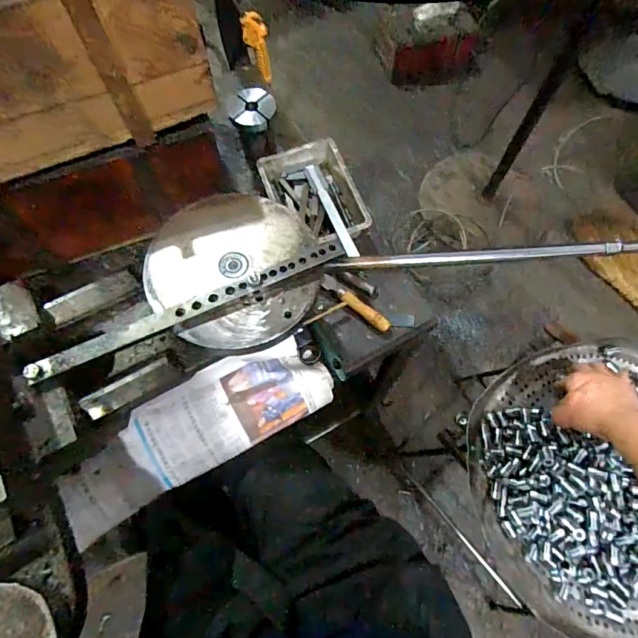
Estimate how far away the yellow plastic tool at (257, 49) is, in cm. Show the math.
Edges: (254, 10), (264, 82)
Real size across the view ≈ 13.2 cm
Size in pixels = sqrt((264 - 254)^2 + (82 - 10)^2) = 73 px
Focal length ≈ 430 px
Distance = focal length * real size / size in pixels = 430 * 13.2 / 73 = 77.8 cm
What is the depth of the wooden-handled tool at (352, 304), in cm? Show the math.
Edges: (323, 279), (390, 330)
Real size across the view ≈ 11.6 cm
Size in pixels = sqrt((390 - 323)^2 + (330 - 279)^2) = 84 px
Distance = focal length * real size / size in pixels = 430 * 11.6 / 84 = 59.4 cm
